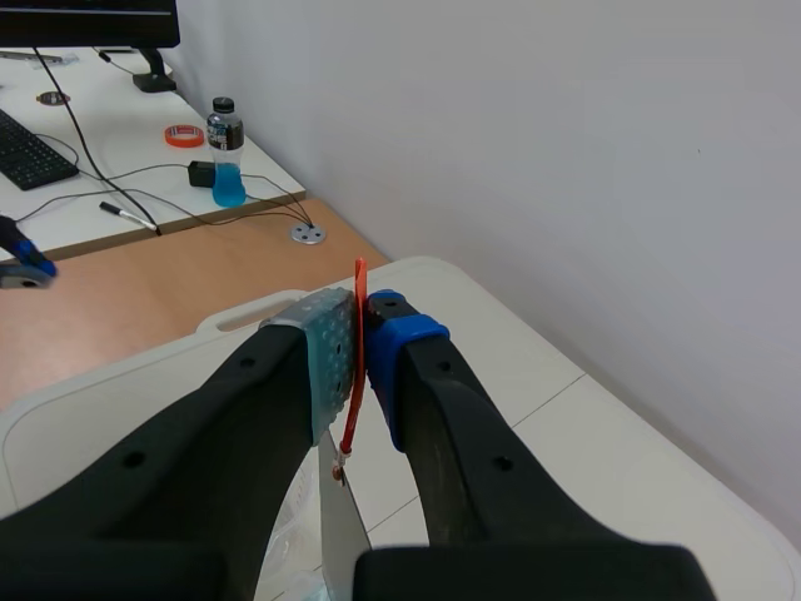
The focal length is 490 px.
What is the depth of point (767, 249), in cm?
52.1
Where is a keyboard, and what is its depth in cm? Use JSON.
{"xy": [31, 163], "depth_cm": 101.8}
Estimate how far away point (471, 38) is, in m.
0.701
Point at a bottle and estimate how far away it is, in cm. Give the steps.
Position in the image: (227, 130)
Edge pixels: (222, 96), (231, 205)
Span in pixels = √((231 − 222)² + (205 − 96)²) = 109 px
True span ≈ 22.3 cm
Depth = focal length × true span / span in pixels = 490 × 22.3 / 109 = 100.2 cm
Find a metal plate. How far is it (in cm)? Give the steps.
Position in the image: (304, 234)
Edge pixels: (290, 233), (325, 236)
Span in pixels = √((325 − 290)² + (236 − 233)²) = 35 px
True span ≈ 7.3 cm
Depth = focal length × true span / span in pixels = 490 × 7.3 / 35 = 102.2 cm
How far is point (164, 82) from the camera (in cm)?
142.9
